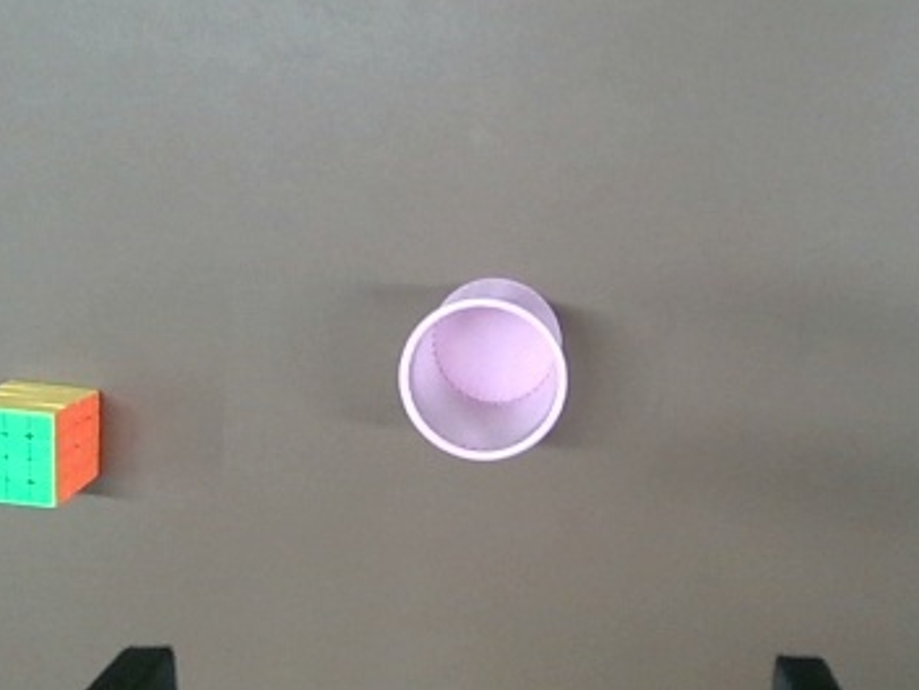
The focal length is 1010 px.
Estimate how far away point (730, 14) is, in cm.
59.1
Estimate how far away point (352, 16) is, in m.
0.60
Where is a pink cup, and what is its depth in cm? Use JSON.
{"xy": [482, 371], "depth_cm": 62.9}
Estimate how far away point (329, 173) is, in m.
0.62
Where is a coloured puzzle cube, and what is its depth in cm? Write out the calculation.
Pixel: (29, 436)
Edges: (29, 384), (29, 503)
Span in pixels = 503 - 384 = 119 px
Real span ≈ 7.6 cm
Distance = focal length · real span / span in pixels = 1010 · 7.6 / 119 = 64.5 cm
